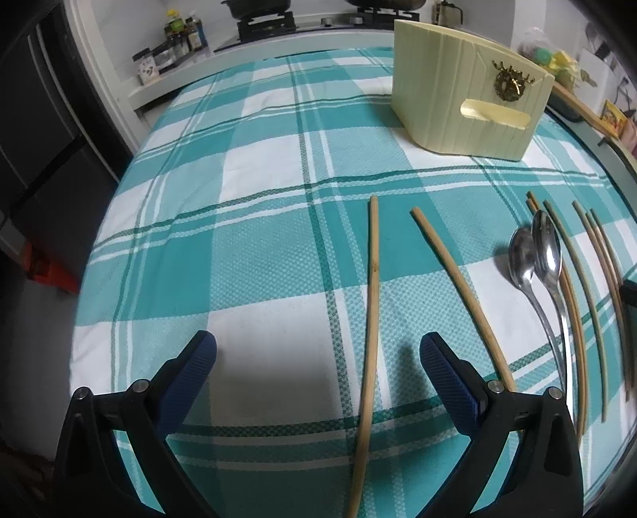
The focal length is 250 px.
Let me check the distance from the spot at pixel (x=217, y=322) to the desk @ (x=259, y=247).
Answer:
About 0.058 m
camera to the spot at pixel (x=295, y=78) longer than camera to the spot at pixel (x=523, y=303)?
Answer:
Yes
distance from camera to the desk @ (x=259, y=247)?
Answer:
About 0.167 m
